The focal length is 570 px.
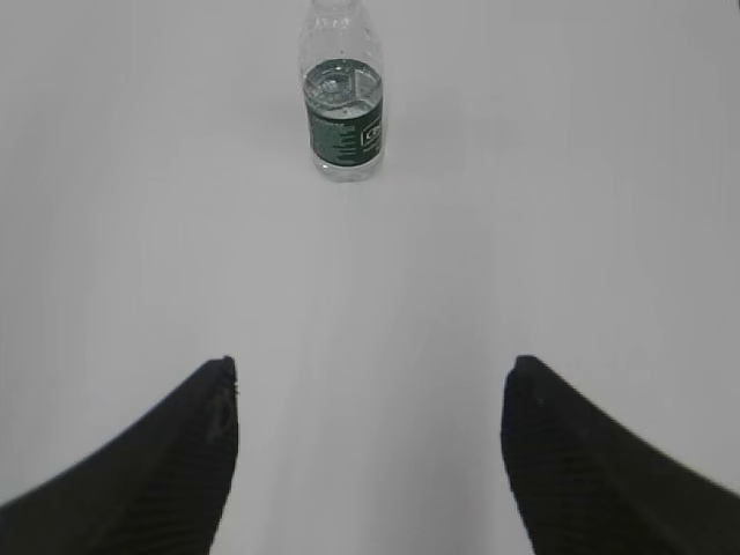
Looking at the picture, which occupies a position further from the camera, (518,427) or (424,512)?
(424,512)

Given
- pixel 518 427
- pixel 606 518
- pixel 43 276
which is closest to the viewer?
pixel 606 518

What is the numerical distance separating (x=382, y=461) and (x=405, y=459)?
0.049 feet

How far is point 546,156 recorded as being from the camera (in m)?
0.479

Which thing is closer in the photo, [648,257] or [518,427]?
[518,427]

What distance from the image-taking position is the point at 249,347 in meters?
0.404

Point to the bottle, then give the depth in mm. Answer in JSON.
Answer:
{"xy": [342, 97], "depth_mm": 389}

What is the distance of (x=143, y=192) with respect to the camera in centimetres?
46.7

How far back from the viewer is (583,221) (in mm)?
449

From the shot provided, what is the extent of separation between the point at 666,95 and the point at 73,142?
1.709 feet

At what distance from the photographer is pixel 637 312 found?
41.2 centimetres

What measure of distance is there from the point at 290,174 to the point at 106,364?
0.201m

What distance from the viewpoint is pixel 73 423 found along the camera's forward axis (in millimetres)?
381

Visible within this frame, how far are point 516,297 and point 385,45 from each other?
279 mm

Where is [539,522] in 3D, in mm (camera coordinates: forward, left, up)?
(99, -29, -46)

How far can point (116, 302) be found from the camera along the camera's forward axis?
0.422 metres

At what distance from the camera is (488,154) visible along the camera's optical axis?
0.481 metres

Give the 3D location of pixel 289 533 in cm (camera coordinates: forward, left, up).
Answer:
(34.9, 5.0, -17.0)
